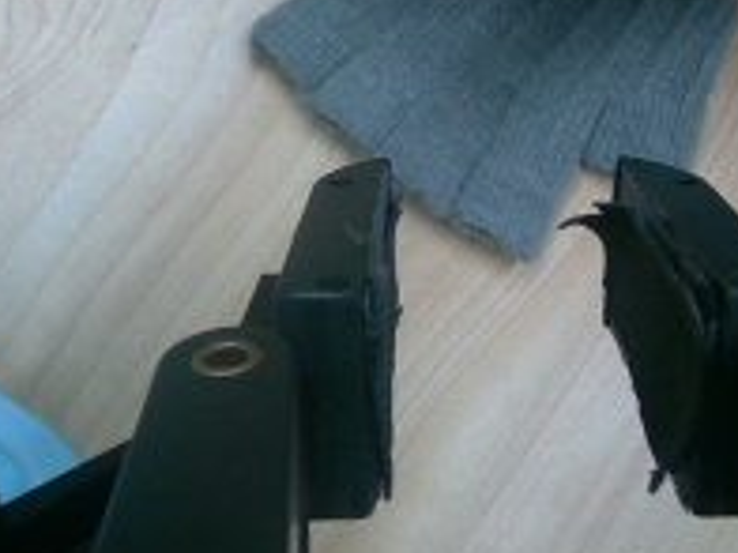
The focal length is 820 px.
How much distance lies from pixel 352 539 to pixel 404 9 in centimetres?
13.7

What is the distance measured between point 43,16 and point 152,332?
0.281 ft

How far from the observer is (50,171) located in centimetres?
20.2

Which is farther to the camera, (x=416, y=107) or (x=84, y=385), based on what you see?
(x=416, y=107)

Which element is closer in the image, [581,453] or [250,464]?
[250,464]

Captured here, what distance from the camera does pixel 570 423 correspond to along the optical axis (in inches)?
8.02

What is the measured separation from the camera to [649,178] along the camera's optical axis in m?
0.101

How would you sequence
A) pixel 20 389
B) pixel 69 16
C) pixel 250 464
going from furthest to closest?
pixel 69 16, pixel 20 389, pixel 250 464

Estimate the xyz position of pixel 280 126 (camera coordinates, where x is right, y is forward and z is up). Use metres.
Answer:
(-0.022, 0.212, 0.039)

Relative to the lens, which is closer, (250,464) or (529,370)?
(250,464)

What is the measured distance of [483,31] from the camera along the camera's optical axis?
0.732 feet

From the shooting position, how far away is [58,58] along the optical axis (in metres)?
0.209

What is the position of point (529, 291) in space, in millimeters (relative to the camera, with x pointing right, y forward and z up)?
(42, 210, -4)

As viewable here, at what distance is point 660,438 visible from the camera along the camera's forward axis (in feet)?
0.290

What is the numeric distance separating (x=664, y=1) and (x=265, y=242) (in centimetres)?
13.7

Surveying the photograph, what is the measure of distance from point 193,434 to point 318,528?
0.133 m

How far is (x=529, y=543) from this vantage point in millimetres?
196

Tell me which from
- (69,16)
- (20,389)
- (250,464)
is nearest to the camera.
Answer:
(250,464)

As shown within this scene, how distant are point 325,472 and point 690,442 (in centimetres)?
3.7

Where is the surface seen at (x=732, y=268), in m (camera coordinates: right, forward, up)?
(0.036, 0.078, 0.001)

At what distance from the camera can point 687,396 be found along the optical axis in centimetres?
8.1

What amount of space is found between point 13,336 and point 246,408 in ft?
0.464

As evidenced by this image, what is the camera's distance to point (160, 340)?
0.197 meters
